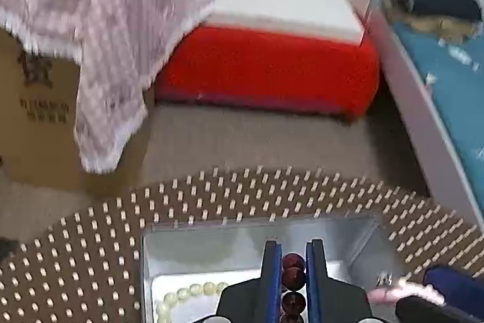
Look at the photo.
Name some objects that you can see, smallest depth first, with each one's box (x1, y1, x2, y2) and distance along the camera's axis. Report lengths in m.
- pink hair clip: [367, 275, 446, 307]; 0.152 m
- red storage box: [155, 25, 380, 120]; 1.241 m

